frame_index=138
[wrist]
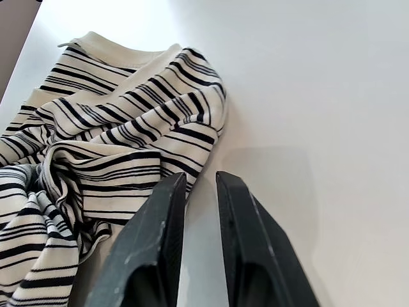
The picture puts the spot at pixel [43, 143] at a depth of 0.17 meters.
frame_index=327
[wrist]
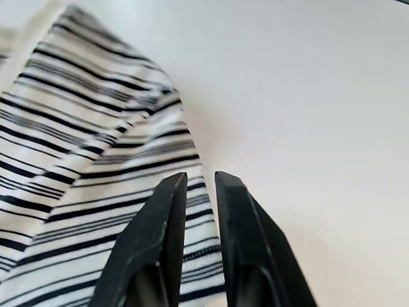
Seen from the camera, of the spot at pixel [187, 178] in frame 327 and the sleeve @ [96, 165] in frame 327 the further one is the sleeve @ [96, 165] in frame 327.
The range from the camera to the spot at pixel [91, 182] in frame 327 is 0.15 meters.
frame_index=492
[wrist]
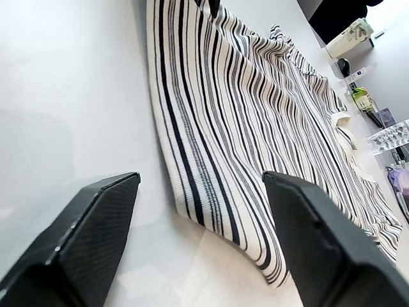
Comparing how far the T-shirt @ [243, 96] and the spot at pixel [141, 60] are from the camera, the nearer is the spot at pixel [141, 60].
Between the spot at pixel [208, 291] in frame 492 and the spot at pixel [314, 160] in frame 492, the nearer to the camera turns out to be the spot at pixel [208, 291] in frame 492.
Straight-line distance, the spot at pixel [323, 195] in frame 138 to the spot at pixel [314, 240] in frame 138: 0.02 meters.
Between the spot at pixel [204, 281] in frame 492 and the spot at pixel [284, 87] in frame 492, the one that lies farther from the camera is the spot at pixel [284, 87] in frame 492.
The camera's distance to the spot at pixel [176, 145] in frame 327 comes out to 0.16 meters.
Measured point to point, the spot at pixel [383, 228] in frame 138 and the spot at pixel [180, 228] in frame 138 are 0.09 meters apart.
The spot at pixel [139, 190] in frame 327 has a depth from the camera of 0.15 meters.
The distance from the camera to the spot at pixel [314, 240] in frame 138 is 0.09 meters.
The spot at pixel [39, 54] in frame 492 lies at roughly 0.11 meters from the camera.
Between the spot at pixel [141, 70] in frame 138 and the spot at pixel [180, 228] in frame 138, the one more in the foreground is the spot at pixel [180, 228] in frame 138.
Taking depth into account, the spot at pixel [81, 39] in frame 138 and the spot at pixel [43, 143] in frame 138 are 0.11 meters apart.
